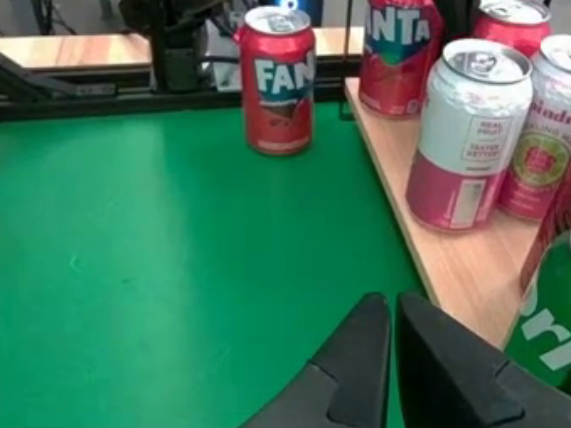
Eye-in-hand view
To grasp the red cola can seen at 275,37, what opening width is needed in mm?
Approximately 61 millimeters
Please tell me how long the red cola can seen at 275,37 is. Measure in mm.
Approximately 126 millimeters
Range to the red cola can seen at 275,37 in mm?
Approximately 440 millimeters
